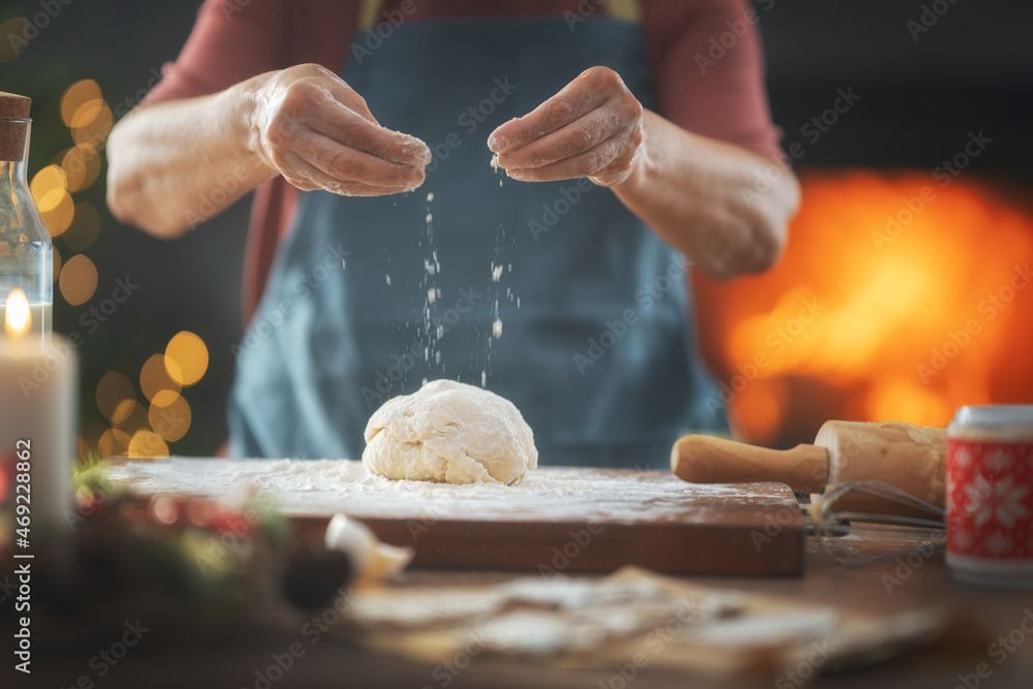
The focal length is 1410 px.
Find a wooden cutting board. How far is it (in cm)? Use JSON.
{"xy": [523, 514], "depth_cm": 100.1}
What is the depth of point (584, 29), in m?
1.502
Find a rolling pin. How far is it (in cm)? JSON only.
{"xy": [827, 462], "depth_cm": 110.7}
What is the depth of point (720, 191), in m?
1.433
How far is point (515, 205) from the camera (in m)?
1.487
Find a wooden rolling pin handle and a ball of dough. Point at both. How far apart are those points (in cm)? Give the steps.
Wooden rolling pin handle: at (749, 464), depth ≈ 113.9 cm
Ball of dough: at (449, 436), depth ≈ 116.7 cm
Offset in the image plane ≈ 24.4 cm
Depth offset = 116.7 − 113.9 = 2.8 cm
Distance = √(offset in the image plane² + depth offset²) = √(24.4² + 2.8²) = 24.6 cm
